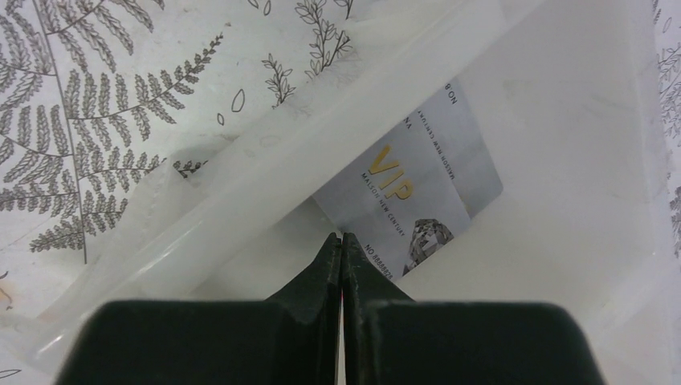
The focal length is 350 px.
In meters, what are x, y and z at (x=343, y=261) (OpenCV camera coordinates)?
(0.000, 0.021, 0.109)

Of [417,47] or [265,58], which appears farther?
[265,58]

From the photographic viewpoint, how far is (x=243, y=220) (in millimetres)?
70

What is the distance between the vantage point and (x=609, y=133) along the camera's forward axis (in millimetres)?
112

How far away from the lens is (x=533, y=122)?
136 mm

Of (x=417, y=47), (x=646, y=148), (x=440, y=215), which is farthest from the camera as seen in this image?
(x=440, y=215)

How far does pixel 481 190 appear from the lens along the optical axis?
6.64 inches

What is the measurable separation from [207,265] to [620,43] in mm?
122

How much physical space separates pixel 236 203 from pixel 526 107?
12.0cm

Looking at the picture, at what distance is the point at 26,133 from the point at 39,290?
5.8 cm

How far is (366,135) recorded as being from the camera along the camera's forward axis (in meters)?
0.070

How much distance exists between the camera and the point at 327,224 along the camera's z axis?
155mm

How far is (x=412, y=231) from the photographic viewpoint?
16.1cm

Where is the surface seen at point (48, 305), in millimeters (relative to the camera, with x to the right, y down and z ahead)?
(-109, 40, 127)

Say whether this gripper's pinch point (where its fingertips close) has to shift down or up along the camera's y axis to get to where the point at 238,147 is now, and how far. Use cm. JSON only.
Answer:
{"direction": "up", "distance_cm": 3.5}

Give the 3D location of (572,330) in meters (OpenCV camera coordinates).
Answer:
(0.021, 0.012, 0.032)

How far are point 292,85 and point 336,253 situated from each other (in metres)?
0.065

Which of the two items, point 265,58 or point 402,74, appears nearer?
point 402,74

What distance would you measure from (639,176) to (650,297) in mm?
50

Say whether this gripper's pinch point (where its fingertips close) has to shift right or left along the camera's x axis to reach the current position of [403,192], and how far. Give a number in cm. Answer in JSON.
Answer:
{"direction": "right", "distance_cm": 2.7}

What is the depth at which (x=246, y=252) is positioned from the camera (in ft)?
0.480

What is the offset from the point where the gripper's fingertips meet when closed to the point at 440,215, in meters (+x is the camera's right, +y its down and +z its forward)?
(0.046, -0.009, 0.014)

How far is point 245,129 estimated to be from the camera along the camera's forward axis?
131 millimetres

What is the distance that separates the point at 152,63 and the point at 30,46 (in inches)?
1.26

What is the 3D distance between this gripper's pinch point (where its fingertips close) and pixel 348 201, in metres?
0.016

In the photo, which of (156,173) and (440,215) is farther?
(440,215)

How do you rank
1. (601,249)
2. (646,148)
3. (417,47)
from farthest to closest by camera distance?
(601,249), (646,148), (417,47)
